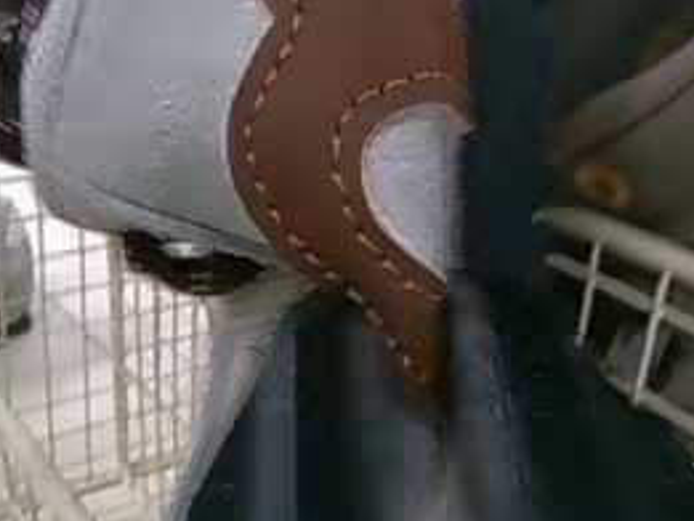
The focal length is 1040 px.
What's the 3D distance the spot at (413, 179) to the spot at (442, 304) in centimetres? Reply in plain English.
Approximately 1.1cm.
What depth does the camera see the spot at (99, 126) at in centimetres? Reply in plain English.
Looks like 9.5cm.
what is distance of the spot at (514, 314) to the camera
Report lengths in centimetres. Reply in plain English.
Somewhere near 8.6cm.
